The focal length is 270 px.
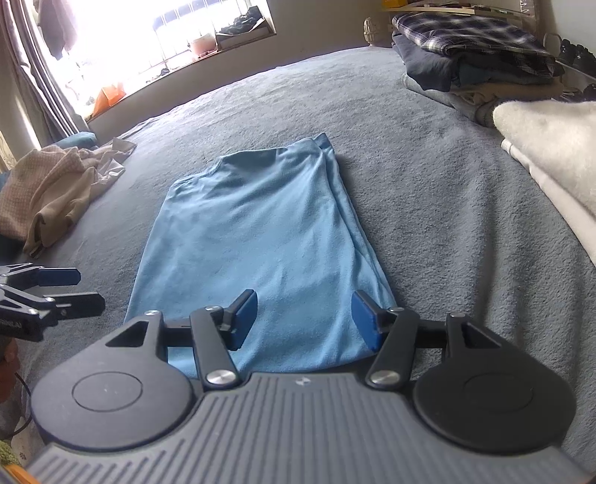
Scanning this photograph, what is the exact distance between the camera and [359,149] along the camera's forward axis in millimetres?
354

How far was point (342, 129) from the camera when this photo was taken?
413mm

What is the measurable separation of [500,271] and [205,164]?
1.507 ft

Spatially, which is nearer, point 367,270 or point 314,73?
point 367,270

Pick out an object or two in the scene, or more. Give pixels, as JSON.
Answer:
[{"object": "bright window", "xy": [149, 45]}]

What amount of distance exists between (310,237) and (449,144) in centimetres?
22.1

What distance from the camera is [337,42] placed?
160.3 cm

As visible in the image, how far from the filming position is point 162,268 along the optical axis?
28.9 centimetres

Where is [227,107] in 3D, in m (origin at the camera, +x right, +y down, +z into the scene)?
(-0.217, -0.356, 0.723)

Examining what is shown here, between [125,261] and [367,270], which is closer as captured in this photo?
[367,270]

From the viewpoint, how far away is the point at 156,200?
0.424m

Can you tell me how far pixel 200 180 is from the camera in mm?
394

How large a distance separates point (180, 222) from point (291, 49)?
1743 millimetres

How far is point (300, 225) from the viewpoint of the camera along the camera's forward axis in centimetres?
27.5

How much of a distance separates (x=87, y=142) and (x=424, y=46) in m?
1.269

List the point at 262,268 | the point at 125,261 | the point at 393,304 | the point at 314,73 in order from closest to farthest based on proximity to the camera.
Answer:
1. the point at 393,304
2. the point at 262,268
3. the point at 125,261
4. the point at 314,73

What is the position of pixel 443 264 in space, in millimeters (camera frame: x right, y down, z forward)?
(111, 27, 200)

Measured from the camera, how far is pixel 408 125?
1.213 ft
